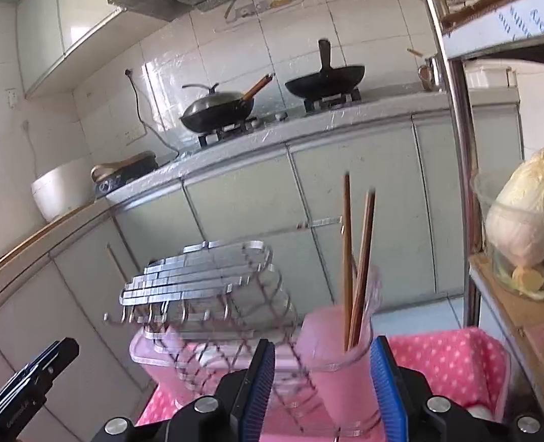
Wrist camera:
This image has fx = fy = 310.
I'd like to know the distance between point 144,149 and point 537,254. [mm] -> 1818
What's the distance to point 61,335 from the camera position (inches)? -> 31.7
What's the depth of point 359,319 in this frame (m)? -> 0.227
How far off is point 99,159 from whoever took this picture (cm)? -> 176.6
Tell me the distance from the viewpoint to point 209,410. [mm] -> 70
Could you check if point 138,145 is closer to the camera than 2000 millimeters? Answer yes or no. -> yes
